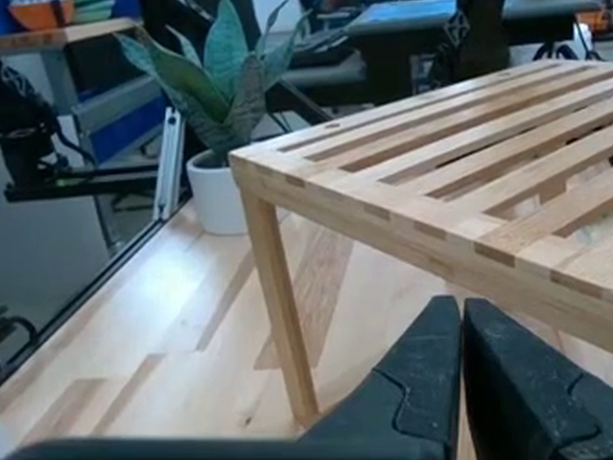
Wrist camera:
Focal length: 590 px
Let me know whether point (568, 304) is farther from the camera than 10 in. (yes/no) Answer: No.
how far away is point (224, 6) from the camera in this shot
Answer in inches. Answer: Approximately 27.0 in.
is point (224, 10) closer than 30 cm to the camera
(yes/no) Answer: No.
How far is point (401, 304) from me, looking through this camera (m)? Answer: Approximately 0.477 m.
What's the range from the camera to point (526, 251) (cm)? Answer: Approximately 15.7 cm.
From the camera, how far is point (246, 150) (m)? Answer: Approximately 0.300 m.
